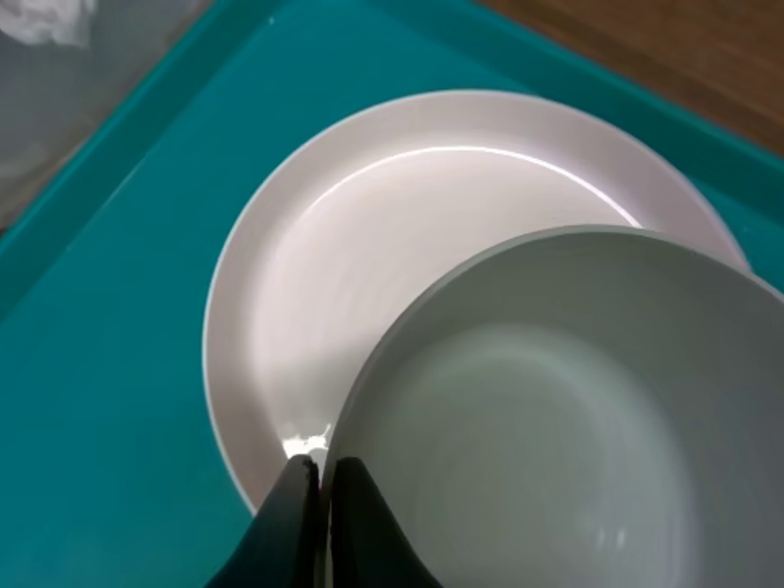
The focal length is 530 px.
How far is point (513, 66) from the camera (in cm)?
22.4
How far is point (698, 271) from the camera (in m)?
0.114
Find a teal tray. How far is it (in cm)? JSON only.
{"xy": [53, 376], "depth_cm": 20.5}
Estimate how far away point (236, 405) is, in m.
0.182
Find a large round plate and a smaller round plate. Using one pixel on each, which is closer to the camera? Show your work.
Large round plate: pixel (329, 245), depth ≈ 20.5 cm
Smaller round plate: pixel (590, 410), depth ≈ 13.3 cm
Compare the depths: 13.3 < 20.5
Closer to the camera: smaller round plate
